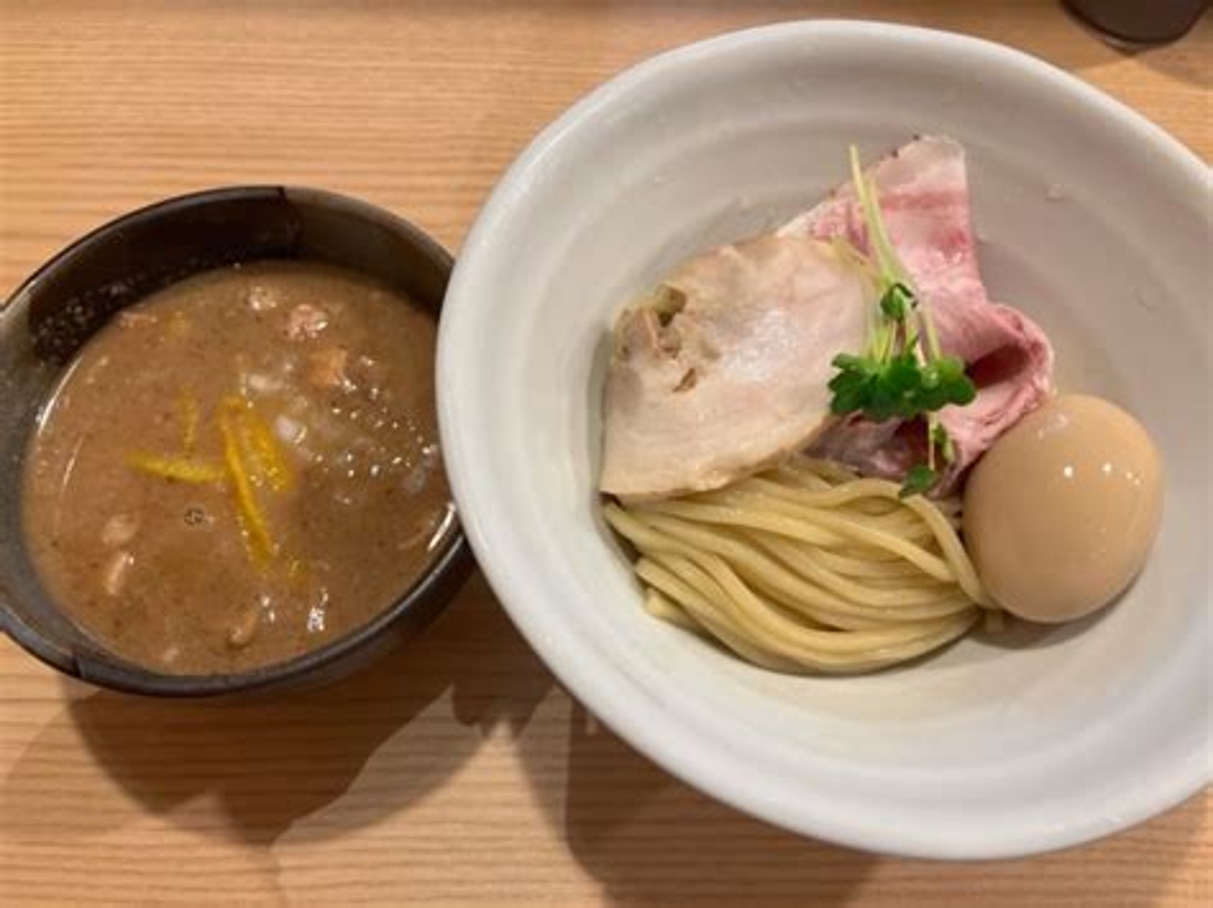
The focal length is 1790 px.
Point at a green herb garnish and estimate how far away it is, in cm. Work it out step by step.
Location: (899, 354)
Edge pixels: (853, 147), (927, 489)
Size in the image = sqrt((927 - 853)^2 + (489 - 147)^2) = 350 px
Real size: about 8.3 cm
Depth = focal length * real size / size in the image = 1790 * 8.3 / 350 = 42.4 cm
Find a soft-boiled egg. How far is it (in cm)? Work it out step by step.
Location: (1063, 510)
Edge pixels: (1017, 612), (1111, 405)
Size in the image = sqrt((1111 - 1017)^2 + (612 - 405)^2) = 227 px
Real size: about 5.4 cm
Depth = focal length * real size / size in the image = 1790 * 5.4 / 227 = 42.6 cm
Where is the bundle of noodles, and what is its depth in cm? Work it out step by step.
Location: (809, 566)
Edge pixels: (610, 520), (983, 597)
Size in the image = sqrt((983 - 610)^2 + (597 - 520)^2) = 381 px
Real size: about 9.4 cm
Depth = focal length * real size / size in the image = 1790 * 9.4 / 381 = 44.2 cm
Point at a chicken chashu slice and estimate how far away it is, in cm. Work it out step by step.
Location: (728, 364)
Edge pixels: (602, 489), (843, 257)
Size in the image = sqrt((843 - 602)^2 + (489 - 257)^2) = 335 px
Real size: about 8.2 cm
Depth = focal length * real size / size in the image = 1790 * 8.2 / 335 = 43.8 cm
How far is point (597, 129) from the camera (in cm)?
43.9
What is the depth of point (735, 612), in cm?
43.1
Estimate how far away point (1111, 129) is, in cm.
44.2
